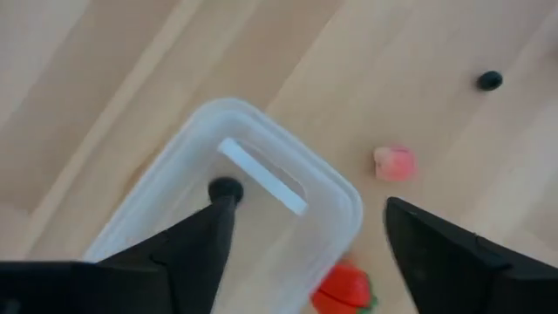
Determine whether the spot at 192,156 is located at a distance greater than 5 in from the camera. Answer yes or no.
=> yes
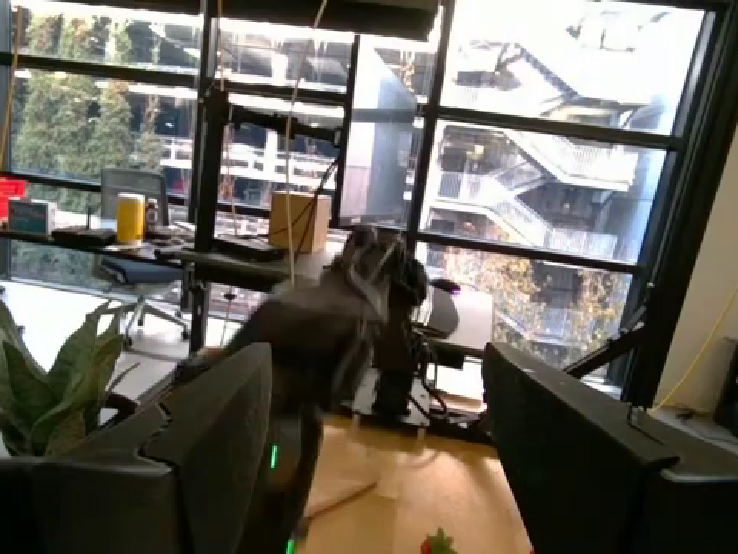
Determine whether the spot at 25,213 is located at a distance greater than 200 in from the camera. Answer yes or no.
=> no
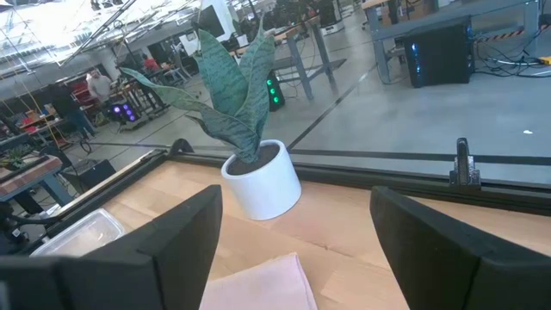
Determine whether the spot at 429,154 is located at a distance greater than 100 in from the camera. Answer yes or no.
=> no
